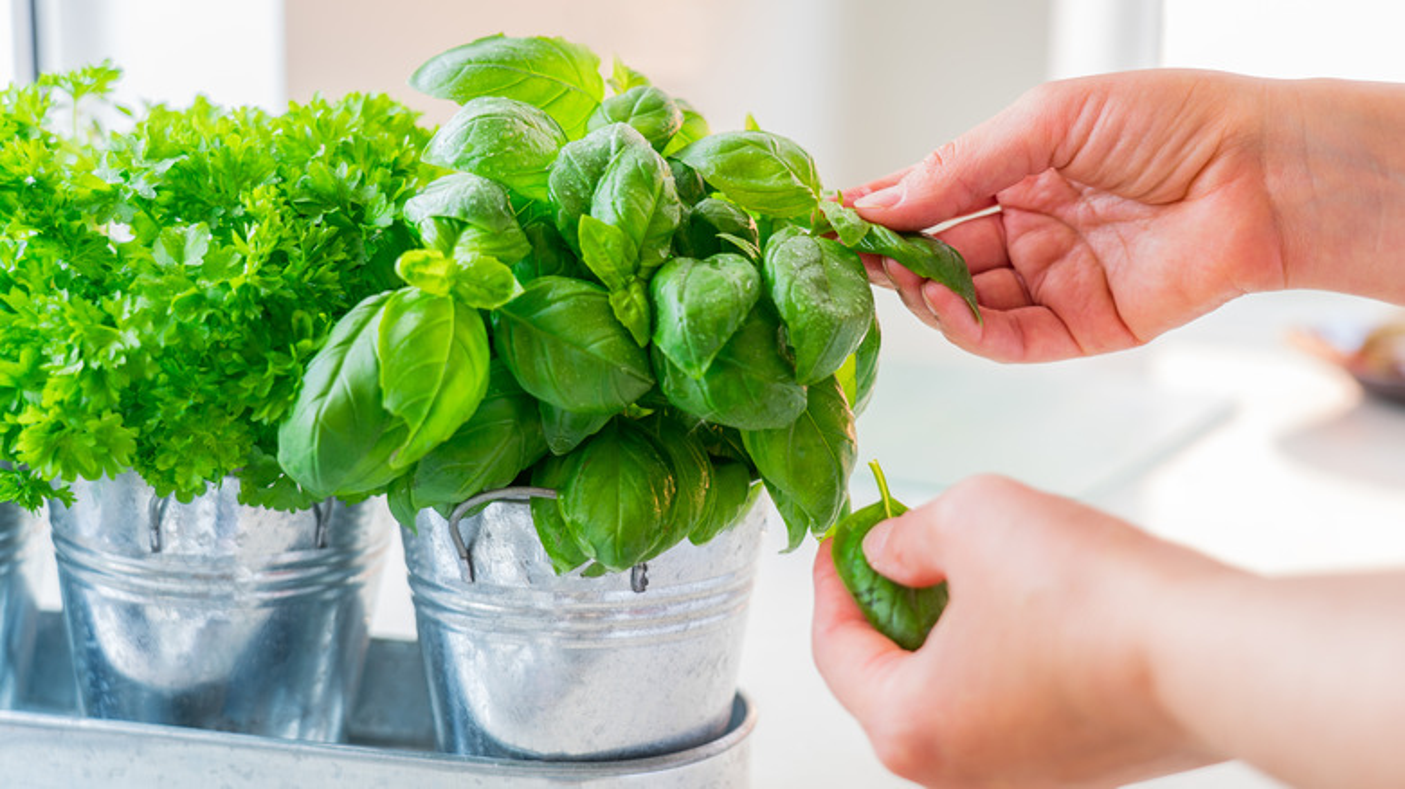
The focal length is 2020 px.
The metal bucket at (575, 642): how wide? 11.5 cm
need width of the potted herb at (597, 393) 18.1 cm
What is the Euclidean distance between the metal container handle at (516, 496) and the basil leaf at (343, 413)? 7.5 cm
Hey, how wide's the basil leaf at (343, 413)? 3.7 cm
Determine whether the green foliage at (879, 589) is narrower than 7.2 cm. yes
